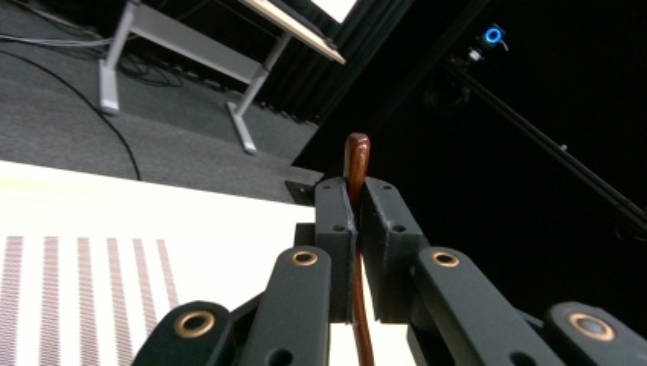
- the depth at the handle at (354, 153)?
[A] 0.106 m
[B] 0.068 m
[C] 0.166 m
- [A]
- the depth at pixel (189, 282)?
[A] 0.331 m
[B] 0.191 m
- [A]
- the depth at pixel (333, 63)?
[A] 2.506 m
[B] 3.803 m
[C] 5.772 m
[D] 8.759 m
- [A]
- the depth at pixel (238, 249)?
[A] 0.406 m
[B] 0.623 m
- [A]
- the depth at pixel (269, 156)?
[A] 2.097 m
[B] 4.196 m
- [A]
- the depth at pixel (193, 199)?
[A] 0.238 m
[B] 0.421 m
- [B]
